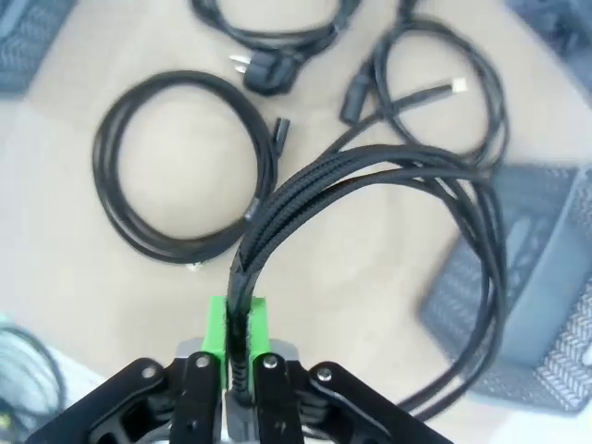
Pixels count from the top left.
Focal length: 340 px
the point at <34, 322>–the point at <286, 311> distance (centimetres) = 29.7
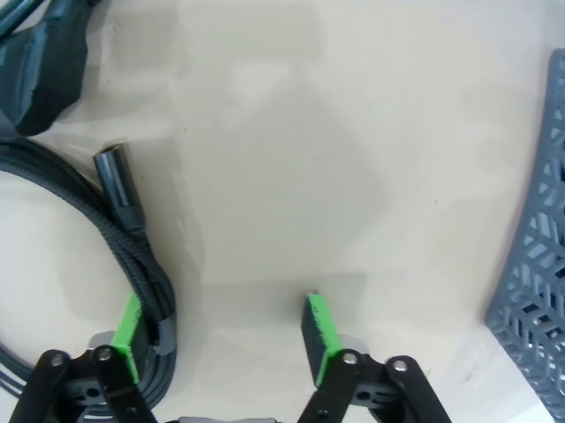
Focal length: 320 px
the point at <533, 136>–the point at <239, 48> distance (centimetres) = 16.7
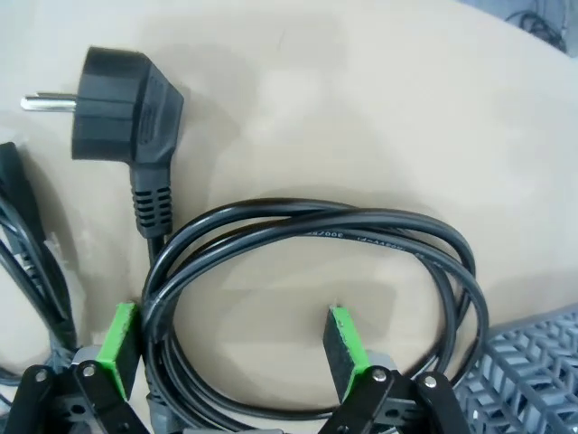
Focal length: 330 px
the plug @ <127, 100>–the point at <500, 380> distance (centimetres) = 20.8
